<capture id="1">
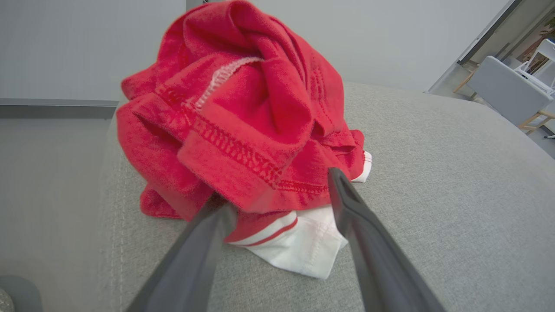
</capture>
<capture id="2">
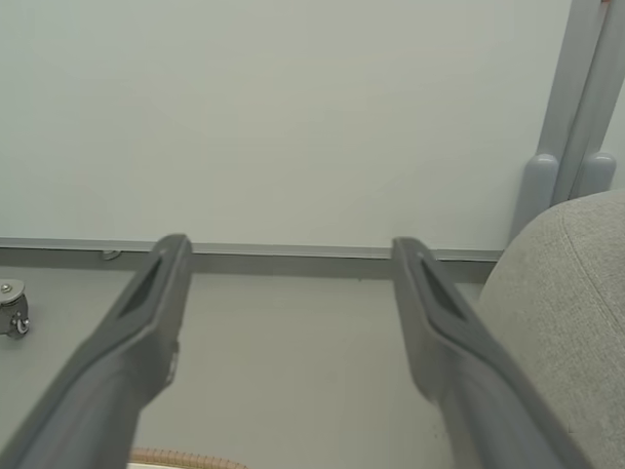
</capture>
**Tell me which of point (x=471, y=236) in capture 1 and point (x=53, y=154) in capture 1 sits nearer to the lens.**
point (x=471, y=236) in capture 1

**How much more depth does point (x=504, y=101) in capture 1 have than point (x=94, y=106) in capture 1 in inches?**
38.2 in

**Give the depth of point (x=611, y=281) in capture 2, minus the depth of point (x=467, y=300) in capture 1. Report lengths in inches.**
6.5 in

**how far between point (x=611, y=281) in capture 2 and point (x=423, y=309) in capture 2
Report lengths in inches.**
11.7 in

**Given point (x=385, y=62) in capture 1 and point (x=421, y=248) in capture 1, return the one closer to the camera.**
point (x=421, y=248) in capture 1

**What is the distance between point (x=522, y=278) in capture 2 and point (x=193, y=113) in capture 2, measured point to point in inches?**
18.3 in

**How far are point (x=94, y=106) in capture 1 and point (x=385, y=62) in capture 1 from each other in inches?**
35.2 in

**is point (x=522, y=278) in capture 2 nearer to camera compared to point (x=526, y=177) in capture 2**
yep

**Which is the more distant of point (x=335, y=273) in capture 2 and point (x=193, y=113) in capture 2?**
point (x=335, y=273) in capture 2

